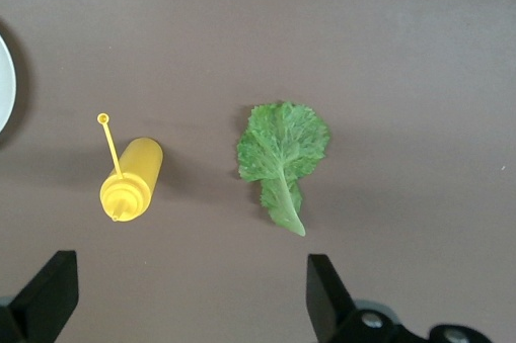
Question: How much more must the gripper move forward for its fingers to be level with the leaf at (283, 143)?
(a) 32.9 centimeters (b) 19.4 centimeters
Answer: (a) 32.9 centimeters

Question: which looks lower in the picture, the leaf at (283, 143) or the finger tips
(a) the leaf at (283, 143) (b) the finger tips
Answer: (b) the finger tips

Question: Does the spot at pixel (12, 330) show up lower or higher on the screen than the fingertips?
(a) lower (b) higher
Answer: (a) lower

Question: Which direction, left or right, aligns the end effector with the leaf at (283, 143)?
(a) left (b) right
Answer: (b) right

